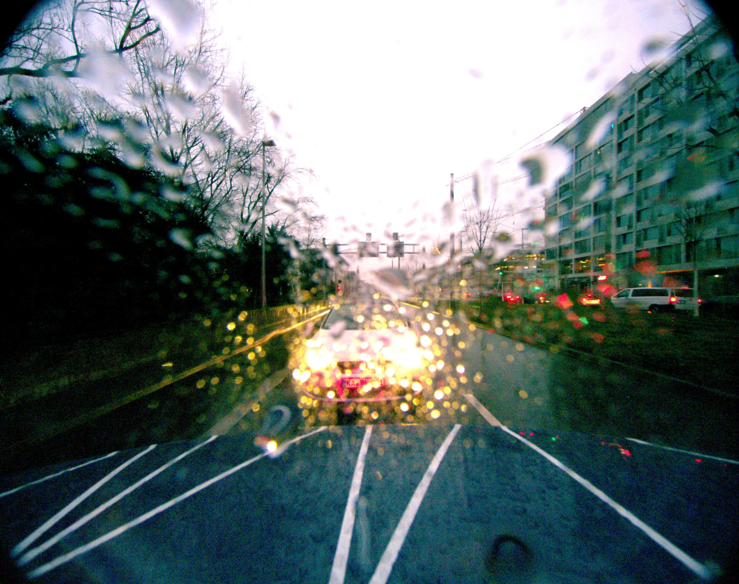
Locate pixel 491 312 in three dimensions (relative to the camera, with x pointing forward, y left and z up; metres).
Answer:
(16.84, -7.83, -1.18)

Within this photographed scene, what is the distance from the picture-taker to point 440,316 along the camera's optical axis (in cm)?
1625

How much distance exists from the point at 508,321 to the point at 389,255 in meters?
18.1

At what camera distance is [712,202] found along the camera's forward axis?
28672 millimetres

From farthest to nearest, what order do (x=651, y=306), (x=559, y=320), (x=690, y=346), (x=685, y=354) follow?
(x=651, y=306)
(x=559, y=320)
(x=690, y=346)
(x=685, y=354)

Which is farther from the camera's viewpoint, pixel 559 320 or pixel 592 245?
pixel 592 245

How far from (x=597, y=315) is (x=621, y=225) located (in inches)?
1478

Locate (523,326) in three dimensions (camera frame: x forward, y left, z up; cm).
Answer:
(1086, -639, -131)

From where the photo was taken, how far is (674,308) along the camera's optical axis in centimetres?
1639

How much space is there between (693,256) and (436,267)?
50.2ft

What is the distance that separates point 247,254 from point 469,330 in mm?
17244

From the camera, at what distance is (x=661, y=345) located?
6778mm

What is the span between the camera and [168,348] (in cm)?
586

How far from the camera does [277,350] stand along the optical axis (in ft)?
25.9

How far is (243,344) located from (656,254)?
164ft

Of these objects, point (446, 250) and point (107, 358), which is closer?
point (107, 358)

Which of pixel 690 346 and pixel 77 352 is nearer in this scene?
pixel 77 352

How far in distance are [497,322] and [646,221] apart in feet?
135

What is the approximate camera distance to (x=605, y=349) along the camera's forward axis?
6.45 meters

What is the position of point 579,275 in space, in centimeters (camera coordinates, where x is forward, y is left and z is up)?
(4980, -3994, 368)

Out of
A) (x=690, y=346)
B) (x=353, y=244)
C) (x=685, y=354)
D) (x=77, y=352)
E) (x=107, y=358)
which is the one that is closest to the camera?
(x=77, y=352)

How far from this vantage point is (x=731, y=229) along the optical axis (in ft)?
89.3

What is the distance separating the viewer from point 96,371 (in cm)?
435
